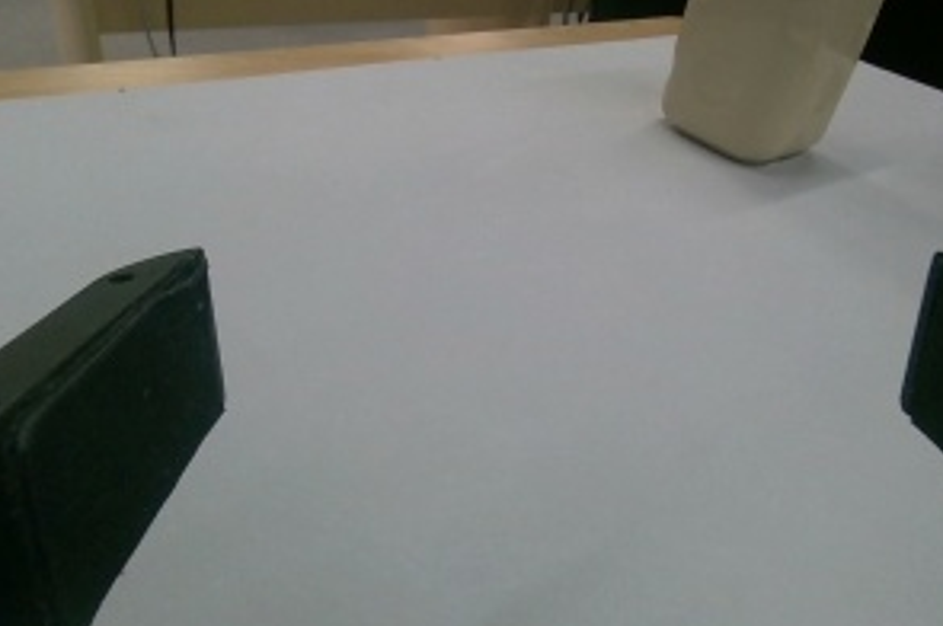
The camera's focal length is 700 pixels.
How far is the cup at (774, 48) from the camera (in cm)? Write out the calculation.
Physical size ≈ 9.4 cm
Endpoints: (684, 19), (847, 73)
Size in pixels = sqrt((847 - 684)^2 + (73 - 19)^2) = 172 px
Depth = focal length * physical size / size in pixels = 700 * 9.4 / 172 = 38.3 cm
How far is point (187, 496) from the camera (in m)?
0.17
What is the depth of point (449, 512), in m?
0.18
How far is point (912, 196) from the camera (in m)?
0.40
